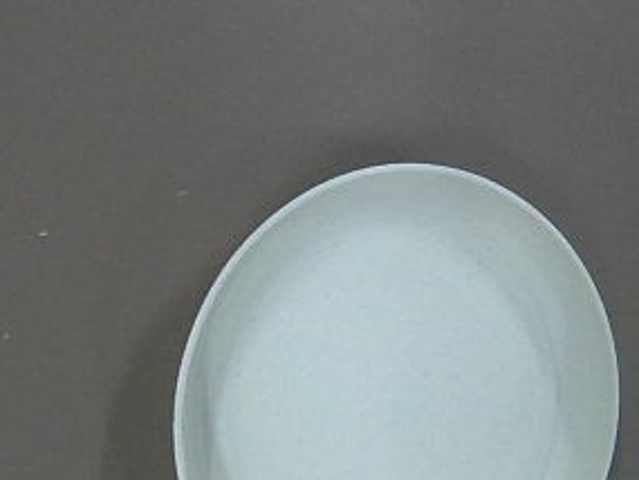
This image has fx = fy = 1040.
the spot at pixel [355, 454] camera range = 42.7 cm
camera depth of the spot at pixel [252, 86] = 41.9 cm
distance between the plate at [395, 409] and the spot at pixel [252, 86] = 14.4 cm
range to the plate at [395, 409] = 43.6 cm
